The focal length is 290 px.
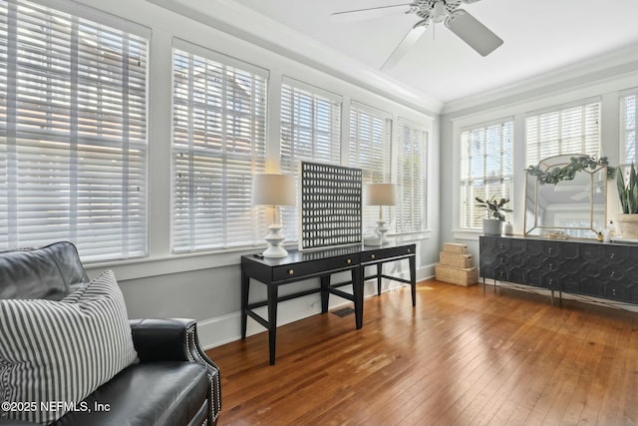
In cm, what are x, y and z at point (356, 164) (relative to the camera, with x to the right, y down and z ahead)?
(46, -60, 358)

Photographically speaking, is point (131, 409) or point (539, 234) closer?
point (131, 409)

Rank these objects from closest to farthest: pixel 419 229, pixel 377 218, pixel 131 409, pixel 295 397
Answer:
1. pixel 131 409
2. pixel 295 397
3. pixel 377 218
4. pixel 419 229

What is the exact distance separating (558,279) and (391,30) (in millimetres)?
3296

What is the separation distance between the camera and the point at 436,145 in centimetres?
489

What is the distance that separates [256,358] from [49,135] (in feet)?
6.60

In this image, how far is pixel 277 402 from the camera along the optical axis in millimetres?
1729

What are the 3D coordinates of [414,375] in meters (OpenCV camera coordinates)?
(0.65, 1.11, 2.01)

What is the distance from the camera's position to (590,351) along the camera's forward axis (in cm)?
233

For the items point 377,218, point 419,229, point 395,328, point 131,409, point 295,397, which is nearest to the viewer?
point 131,409

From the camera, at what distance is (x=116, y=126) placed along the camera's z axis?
200cm

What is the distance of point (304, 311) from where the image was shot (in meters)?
3.04

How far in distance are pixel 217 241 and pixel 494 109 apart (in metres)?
4.29

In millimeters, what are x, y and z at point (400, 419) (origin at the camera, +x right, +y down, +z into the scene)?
(440, 1116, 1588)

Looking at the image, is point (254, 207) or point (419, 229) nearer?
point (254, 207)

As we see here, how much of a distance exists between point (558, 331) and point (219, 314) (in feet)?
10.1

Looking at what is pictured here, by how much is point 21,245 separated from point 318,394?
6.41ft

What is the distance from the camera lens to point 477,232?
4473 millimetres

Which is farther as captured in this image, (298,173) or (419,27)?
(298,173)

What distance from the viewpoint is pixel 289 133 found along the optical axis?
9.55 feet

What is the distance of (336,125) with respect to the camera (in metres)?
3.36

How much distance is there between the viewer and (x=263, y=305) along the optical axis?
104 inches

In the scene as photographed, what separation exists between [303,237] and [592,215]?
3.42 metres
